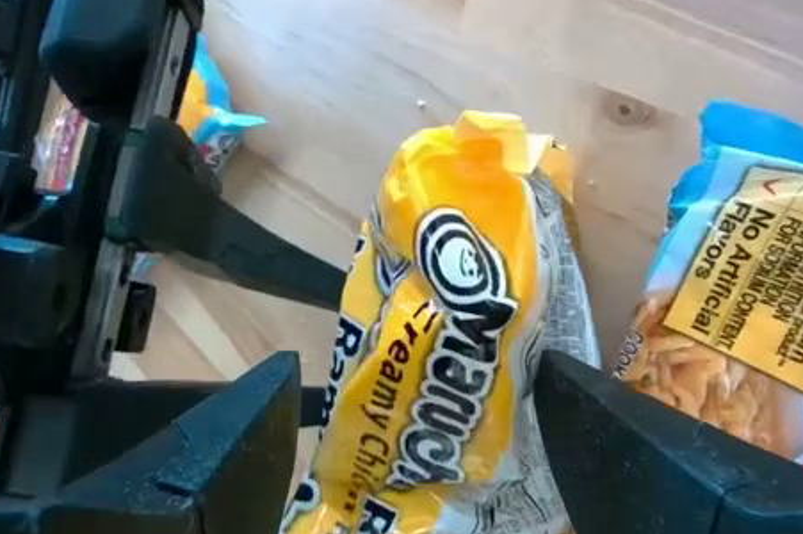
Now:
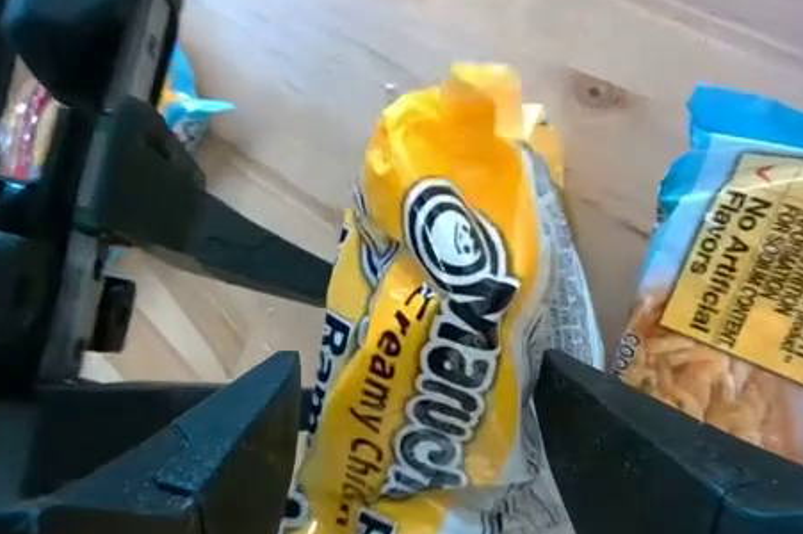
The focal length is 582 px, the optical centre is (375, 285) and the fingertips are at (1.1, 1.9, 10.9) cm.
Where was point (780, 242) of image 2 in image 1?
[781, 253]
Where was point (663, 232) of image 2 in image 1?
[671, 237]
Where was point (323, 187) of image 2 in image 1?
[351, 199]
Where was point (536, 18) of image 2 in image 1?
[567, 40]
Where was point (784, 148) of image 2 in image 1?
[789, 163]
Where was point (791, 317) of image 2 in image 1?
[787, 323]
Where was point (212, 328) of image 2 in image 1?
[237, 329]
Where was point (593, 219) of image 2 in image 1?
[606, 223]
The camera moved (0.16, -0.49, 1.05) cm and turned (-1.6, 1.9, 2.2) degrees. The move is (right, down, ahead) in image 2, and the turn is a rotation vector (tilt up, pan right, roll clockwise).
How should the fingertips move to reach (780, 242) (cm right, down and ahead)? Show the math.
In image 1: (781, 253)
Lens distortion: small
Without the rotation = (781, 253) rotated by (1.6, -1.9, -2.2) degrees = (752, 223)
Disparity in x = 752 - 780 = -28 px
Pixels from centre = 752 - 375 = 377 px
Depth = (focal length · move right - pixels from centre · move ahead) / disparity = (582 · 0.16 - 377 · 1.05) / (-28) = (93.12 - 395.85) / (-28) = -302.73 / (-28) = 10.8 cm
Right of the camera = (x - centre x) · depth / focal length = (780 - 375) · 10.8 / 582 = 7.5 cm
Down from the camera = (y - centre y) · depth / focal length = (242 - 285) · 10.8 / 582 = -0.8 cm
Offset = (right, down, depth) - fingertips = (7.5, -0.8, 10.8) - (1.1, 1.9, 10.9) = (6.4, -2.7, -0.1) cm
Between the fingers? no
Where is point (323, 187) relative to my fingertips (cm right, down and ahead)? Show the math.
In image 1: (351, 199)
Lens distortion: small
Without the rotation = (351, 199) rotated by (1.6, -1.9, -2.2) degrees = (328, 183)
Disparity in x = 328 - 323 = 5 px, too small to triangulate
Estimated depth ≈ 22.2 cm
Right of the camera = (x - centre x) · depth / focal length = (323 - 375) · 22.2 / 582 = -2.0 cm
Down from the camera = (y - centre y) · depth / focal length = (187 - 285) · 22.2 / 582 = -3.7 cm
Offset = (right, down, depth) - fingertips = (-2.0, -3.7, 22.2) - (1.1, 1.9, 10.9) = (-3.1, -5.6, 11.3) cm
Between the fingers? no
